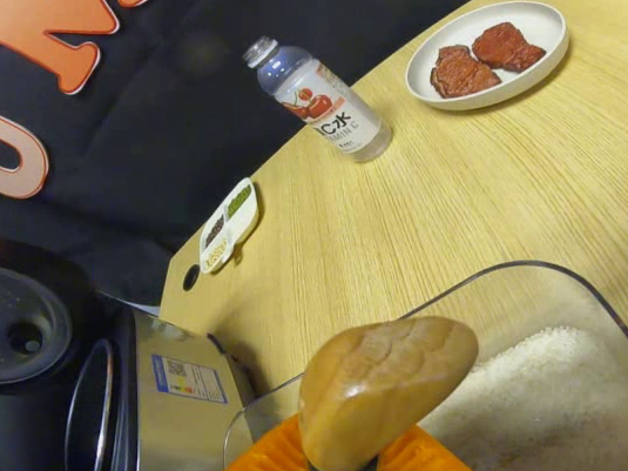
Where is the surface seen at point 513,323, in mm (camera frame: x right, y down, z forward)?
(121, 61, 202)

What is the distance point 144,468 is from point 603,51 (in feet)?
1.755

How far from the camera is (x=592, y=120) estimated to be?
225 millimetres

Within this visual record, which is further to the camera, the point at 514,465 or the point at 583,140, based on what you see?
the point at 583,140

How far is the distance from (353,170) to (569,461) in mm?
398

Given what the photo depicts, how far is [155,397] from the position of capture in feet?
0.763

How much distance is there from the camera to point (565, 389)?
0.514ft

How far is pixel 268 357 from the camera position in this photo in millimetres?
383

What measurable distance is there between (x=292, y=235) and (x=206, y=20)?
1.380 ft

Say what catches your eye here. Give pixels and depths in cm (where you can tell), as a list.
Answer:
- rice box [582, 422]: 13.8 cm
- wooden spoon [383, 385]

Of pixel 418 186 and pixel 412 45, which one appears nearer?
pixel 418 186

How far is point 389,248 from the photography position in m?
0.335

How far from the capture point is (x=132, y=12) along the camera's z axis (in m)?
0.461

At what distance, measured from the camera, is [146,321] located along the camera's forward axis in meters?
0.304

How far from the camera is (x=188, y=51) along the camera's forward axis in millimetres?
534

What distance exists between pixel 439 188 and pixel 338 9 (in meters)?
0.410

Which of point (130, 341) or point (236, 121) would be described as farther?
point (236, 121)

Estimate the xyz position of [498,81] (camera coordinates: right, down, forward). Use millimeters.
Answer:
(180, -175, 313)
